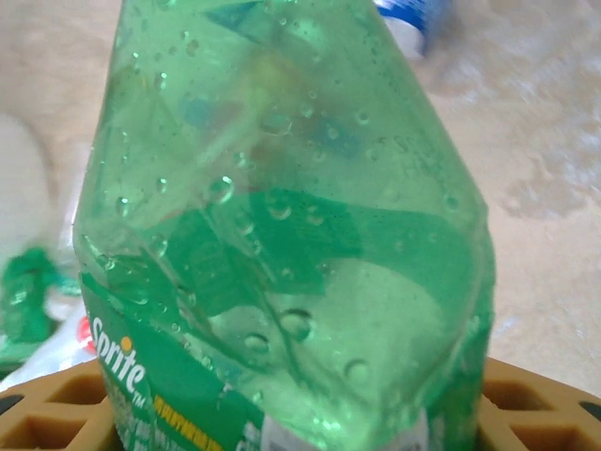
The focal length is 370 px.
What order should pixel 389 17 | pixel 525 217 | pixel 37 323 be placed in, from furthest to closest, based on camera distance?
pixel 37 323 > pixel 525 217 > pixel 389 17

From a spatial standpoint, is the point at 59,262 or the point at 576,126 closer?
the point at 576,126

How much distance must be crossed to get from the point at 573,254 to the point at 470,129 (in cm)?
8.8

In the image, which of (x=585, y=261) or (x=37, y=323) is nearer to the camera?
(x=585, y=261)

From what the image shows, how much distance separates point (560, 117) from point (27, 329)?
1.474ft

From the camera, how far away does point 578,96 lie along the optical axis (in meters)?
0.195

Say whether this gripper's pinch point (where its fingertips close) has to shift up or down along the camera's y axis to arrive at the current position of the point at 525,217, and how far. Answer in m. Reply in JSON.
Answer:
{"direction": "up", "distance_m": 0.037}

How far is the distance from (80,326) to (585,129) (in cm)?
35.8

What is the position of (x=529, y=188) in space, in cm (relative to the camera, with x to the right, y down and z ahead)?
(12.9, -1.9, 20.4)

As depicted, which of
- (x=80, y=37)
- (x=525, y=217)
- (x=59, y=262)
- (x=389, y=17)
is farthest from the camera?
(x=80, y=37)

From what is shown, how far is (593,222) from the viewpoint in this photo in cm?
19.2

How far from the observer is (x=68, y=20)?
0.380m

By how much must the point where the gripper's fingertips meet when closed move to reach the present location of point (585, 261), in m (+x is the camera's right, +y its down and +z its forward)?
(0.150, -0.014, 0.099)

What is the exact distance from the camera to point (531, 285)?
203 mm

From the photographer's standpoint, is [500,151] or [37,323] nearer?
[500,151]

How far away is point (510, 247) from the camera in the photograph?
8.17 inches

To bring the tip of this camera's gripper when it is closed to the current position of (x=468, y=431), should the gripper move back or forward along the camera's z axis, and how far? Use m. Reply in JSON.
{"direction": "back", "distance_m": 0.036}

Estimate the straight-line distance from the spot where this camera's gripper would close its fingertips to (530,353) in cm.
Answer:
17.2

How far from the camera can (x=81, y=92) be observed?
0.369m

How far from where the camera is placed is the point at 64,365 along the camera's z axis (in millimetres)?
295

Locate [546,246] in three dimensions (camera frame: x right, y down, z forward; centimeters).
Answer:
(13.5, 1.3, 20.0)

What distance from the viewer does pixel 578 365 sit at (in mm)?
194

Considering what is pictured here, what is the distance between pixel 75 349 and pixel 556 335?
331 millimetres

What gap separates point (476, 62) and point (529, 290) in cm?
13.5

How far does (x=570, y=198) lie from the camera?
0.643 ft

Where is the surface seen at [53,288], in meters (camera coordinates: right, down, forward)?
(-0.213, 0.057, 0.318)

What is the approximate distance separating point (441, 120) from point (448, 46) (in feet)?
0.148
